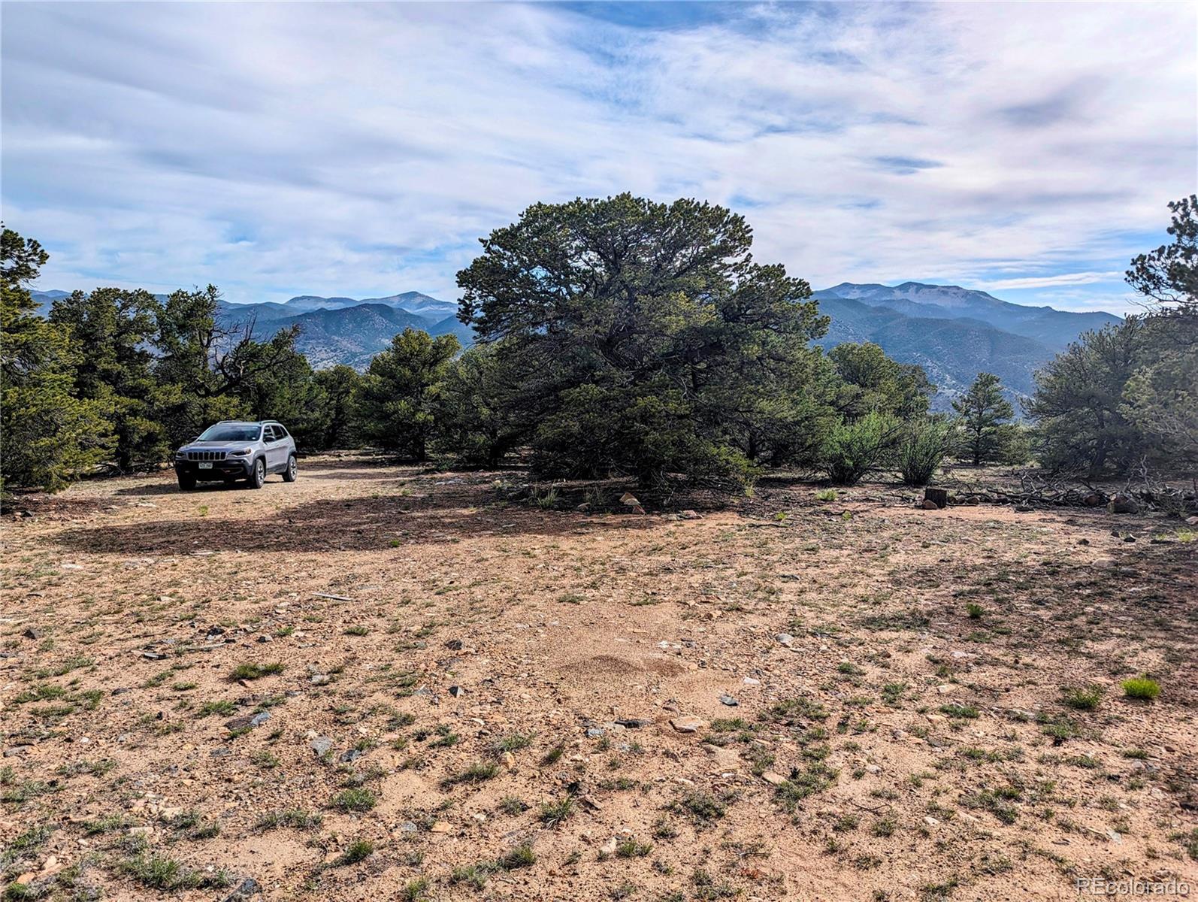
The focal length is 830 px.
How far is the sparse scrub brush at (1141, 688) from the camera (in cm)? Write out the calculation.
Opposite edges: (1121, 685), (1160, 689)
Physical size across the line of sight ~ 23.1 cm
Size in pixels = sqrt((1160 - 1121)**2 + (689 - 685)**2) = 39 px
Distance = focal length * physical size / size in pixels = 830 * 23.1 / 39 = 491.6 cm
